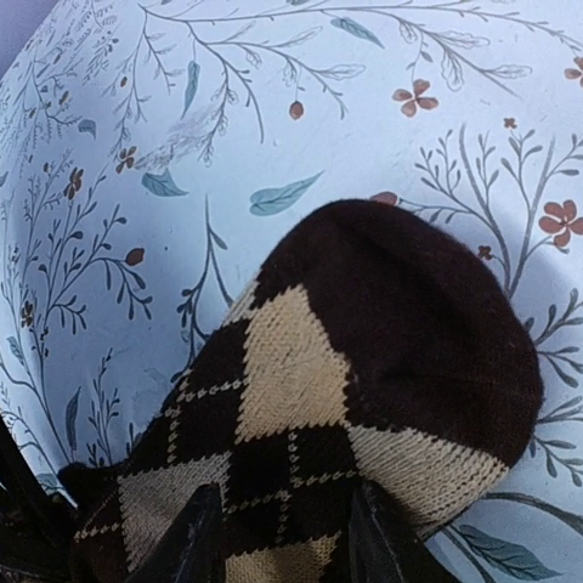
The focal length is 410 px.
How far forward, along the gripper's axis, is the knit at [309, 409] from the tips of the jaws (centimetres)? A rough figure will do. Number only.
1
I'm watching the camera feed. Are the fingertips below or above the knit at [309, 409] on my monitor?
below
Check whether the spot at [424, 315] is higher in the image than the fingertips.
yes
